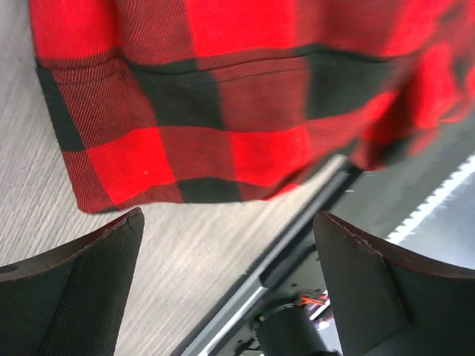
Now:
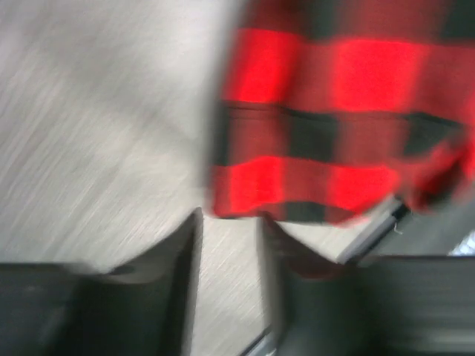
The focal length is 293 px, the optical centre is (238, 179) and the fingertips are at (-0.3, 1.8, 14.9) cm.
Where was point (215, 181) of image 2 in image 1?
[71, 171]
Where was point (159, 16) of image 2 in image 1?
out of view
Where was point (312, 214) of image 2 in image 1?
[224, 192]
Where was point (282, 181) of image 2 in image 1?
[166, 157]
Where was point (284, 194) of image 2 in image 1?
[175, 173]
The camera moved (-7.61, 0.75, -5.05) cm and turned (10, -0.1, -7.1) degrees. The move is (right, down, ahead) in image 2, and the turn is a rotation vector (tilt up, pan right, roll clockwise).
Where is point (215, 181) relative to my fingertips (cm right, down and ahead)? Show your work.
Match in image 1: (71, 171)
Lens distortion: small
With the camera's turn undone = (71, 171) rotated by (-10, 0.1, 7.1) degrees = (70, 202)
Disparity in x = 70 - 215 = -145 px
Pixels from centre = 70 - 238 = -168 px
Depth = (focal length * move right - pixels from centre * move ahead) / disparity = (293 * (-7.61) - (-168) * (-5.05)) / (-145) = (-2229.73 - 848.4) / (-145) = -3078.13 / (-145) = 21.2 cm
Right of the camera = (x - centre x) * depth / focal length = (215 - 238) * 21.2 / 293 = -1.7 cm
Down from the camera = (y - centre y) * depth / focal length = (181 - 179) * 21.2 / 293 = 0.1 cm
Offset = (right, down, depth) - fingertips = (-1.7, 0.1, 21.2) - (-0.3, 1.8, 14.9) = (-1.4, -1.7, 6.3) cm
If I closed now, would that point be between the fingertips? no
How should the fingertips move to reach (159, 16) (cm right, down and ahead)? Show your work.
Match in image 1: out of view, so can't triangulate
Depth ~ 16.6 cm
Right of the camera ~ -4.5 cm
Down from the camera ~ -9.4 cm
Offset = (right, down, depth) - fingertips = (-4.5, -9.4, 16.6) - (-0.3, 1.8, 14.9) = (-4.2, -11.2, 1.7) cm
If I closed now, would that point be between the fingertips? no
